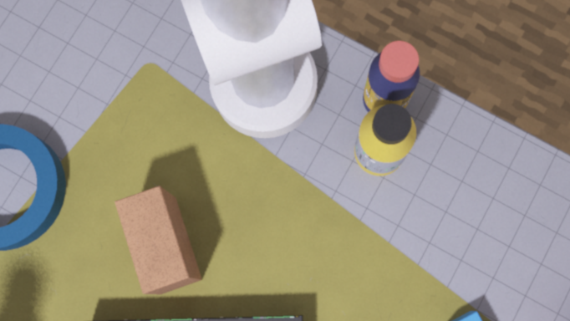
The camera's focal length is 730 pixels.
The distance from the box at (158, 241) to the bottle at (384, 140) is 198 millimetres.
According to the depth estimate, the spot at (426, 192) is 665 millimetres from the camera.
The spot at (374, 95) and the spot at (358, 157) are 62 millimetres apart.
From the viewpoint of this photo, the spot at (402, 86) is 589 millimetres away.
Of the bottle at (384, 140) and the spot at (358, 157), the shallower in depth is the bottle at (384, 140).
